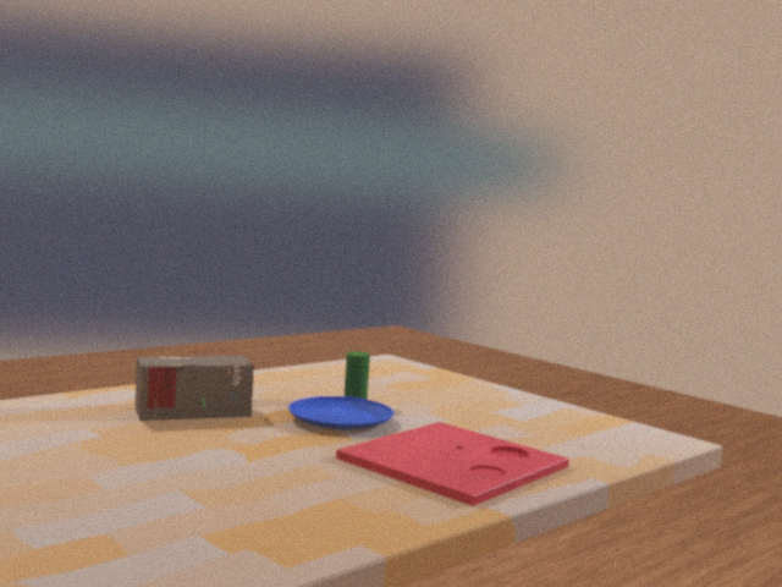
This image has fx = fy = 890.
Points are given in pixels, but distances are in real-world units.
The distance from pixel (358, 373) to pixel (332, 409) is 2.4in.
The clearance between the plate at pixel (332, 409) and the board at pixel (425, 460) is 1.4in.
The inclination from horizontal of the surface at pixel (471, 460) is 2 deg.
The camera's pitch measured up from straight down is 83 deg.
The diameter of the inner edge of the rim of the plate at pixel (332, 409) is 5.1in.
